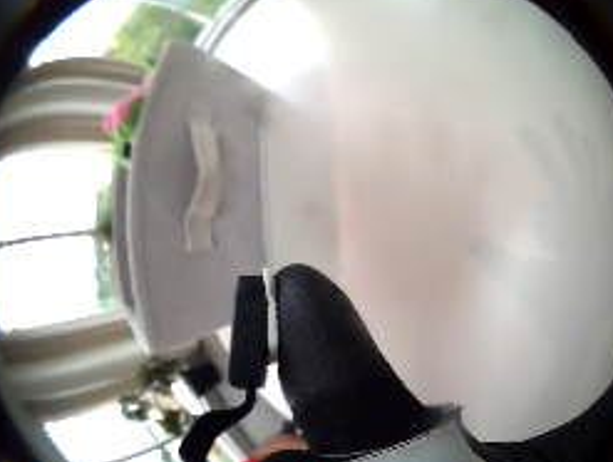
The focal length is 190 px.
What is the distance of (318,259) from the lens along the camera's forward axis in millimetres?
201

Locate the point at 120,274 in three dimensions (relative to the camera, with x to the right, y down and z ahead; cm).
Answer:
(-29.3, 7.2, 21.6)

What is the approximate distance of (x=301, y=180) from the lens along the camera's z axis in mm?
214

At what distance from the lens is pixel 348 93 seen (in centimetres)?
18.3

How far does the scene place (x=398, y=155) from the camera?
0.16 meters

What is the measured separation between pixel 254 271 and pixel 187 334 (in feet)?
0.31

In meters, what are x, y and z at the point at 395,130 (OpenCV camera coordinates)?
(0.085, -0.093, 0.159)

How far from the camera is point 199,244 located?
0.16 m

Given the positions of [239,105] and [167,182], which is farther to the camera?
[239,105]

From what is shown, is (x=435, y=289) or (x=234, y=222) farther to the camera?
(x=234, y=222)

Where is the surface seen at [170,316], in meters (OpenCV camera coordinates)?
(-0.109, 0.071, 0.125)

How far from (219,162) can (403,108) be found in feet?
0.62

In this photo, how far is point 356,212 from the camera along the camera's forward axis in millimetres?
181

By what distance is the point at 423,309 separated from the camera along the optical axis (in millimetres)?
146

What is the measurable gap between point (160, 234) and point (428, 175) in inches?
8.97

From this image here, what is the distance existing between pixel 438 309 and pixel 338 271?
98mm

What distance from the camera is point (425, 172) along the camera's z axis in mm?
147

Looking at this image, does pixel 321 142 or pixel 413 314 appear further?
pixel 321 142

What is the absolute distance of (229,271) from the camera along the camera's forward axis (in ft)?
0.59

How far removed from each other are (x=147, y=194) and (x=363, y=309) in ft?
0.71

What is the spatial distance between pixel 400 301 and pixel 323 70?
27.6cm
